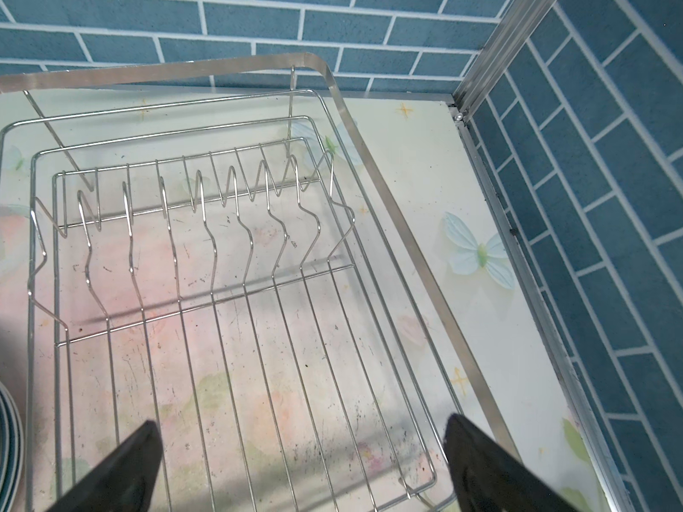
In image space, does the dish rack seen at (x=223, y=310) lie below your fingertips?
No.
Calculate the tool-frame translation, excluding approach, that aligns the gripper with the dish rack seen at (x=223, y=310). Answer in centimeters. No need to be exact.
You'd move 8 cm left and 8 cm down.
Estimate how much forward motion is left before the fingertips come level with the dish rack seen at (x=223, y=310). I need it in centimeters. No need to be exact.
19 cm more.
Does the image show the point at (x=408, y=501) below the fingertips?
Yes.
